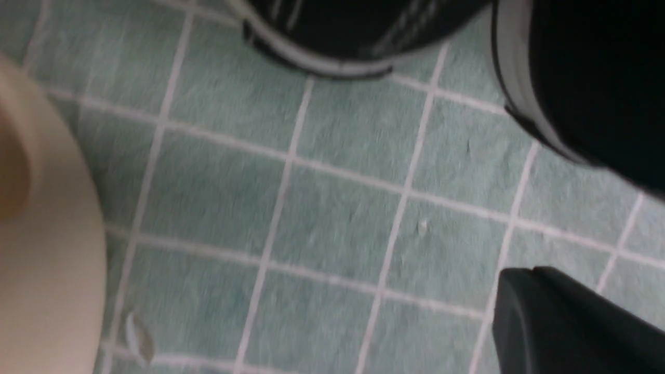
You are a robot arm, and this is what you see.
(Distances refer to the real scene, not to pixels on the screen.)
line length the spot at pixel (351,173) to the spot at pixel (640,223): 13 cm
the spot at pixel (351,173) camera depth: 18 cm
the spot at pixel (170,263) camera distance: 18 cm
depth at the spot at pixel (555,159): 20 cm
deeper of the spot at pixel (509,347) and the spot at pixel (537,157): the spot at pixel (537,157)
range to the spot at pixel (485,86): 19 cm
